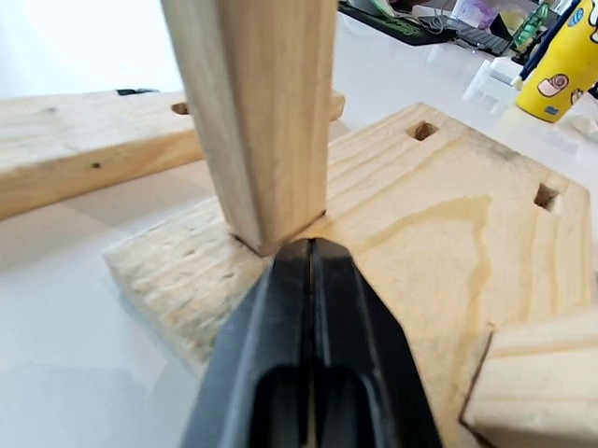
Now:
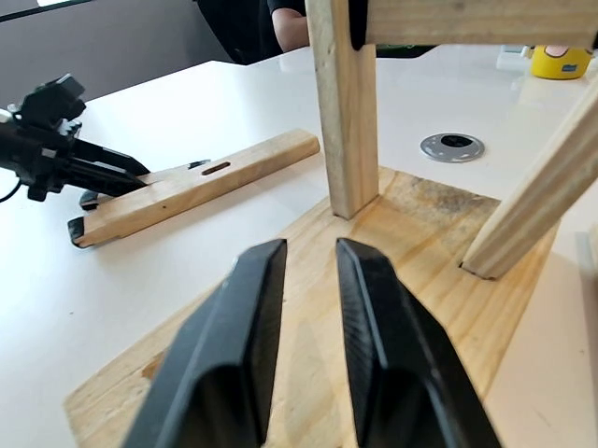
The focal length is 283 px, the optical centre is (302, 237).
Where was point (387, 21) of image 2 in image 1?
out of view
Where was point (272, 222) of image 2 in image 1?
hidden
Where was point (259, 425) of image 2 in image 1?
on the gripper
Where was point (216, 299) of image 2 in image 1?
on the gripper
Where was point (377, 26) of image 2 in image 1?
out of view
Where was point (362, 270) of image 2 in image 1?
on the gripper
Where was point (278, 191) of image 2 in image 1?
hidden
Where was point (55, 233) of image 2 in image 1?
out of view
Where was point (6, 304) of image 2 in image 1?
out of view
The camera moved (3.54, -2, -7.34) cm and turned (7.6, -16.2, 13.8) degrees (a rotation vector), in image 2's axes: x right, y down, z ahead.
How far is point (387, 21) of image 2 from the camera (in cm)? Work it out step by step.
Match in image 1: out of view, so can't triangulate
Estimated depth ≈ 13.2 cm
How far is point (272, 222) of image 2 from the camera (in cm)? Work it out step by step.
Match in image 1: hidden, so can't triangulate
Estimated depth ≈ 23.8 cm
